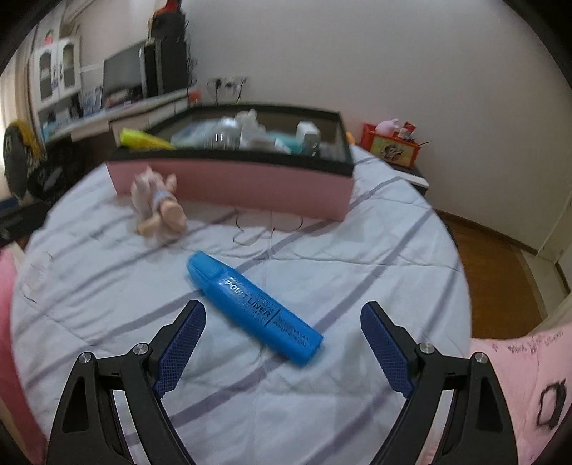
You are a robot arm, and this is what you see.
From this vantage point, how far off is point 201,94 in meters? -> around 1.147 m
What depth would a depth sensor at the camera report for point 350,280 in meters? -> around 0.150 m
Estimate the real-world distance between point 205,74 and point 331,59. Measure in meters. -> around 0.796 m
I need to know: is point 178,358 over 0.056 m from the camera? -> yes
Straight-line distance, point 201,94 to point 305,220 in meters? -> around 1.472 m
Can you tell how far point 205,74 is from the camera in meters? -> around 1.055 m
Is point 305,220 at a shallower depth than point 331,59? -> yes
